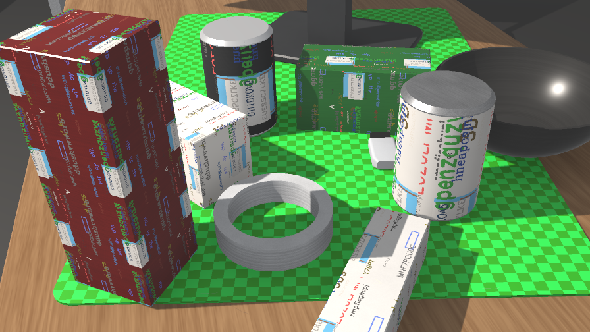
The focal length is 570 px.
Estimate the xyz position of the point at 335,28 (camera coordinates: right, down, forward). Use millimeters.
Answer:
(54, -183, 767)

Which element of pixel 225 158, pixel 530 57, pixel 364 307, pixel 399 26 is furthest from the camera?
pixel 399 26

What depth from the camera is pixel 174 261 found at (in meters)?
0.440

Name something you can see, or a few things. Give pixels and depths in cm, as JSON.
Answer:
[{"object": "bowl", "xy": [531, 98], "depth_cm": 63.3}, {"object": "can", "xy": [241, 68], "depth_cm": 56.4}, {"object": "box", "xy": [105, 147], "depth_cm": 34.5}]

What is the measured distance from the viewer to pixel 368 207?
0.512 m

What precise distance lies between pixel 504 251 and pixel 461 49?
40.0 centimetres

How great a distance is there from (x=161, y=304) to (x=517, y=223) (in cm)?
30.0

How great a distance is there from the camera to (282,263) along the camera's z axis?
0.446m

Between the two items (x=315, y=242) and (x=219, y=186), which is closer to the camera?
(x=315, y=242)

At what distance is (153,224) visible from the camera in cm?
40.3

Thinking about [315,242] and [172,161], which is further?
[315,242]

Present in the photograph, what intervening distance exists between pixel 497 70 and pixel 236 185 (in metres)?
0.335

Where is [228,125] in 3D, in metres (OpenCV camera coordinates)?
(-0.058, -0.035, 0.499)

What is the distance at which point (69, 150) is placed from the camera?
36.0cm

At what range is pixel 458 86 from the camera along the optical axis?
1.507 feet

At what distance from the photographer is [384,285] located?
15.06 inches

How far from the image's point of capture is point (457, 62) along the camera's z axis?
62.6 centimetres

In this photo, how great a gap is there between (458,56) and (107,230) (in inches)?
16.46
